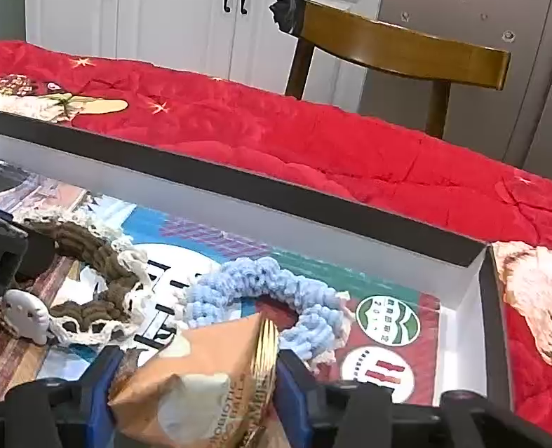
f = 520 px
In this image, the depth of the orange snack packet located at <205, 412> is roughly 0.121 m.
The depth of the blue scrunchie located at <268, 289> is 0.213 m.
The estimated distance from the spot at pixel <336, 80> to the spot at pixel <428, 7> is 0.504 m.
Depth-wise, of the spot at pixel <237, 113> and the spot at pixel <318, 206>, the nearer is the spot at pixel <318, 206>.
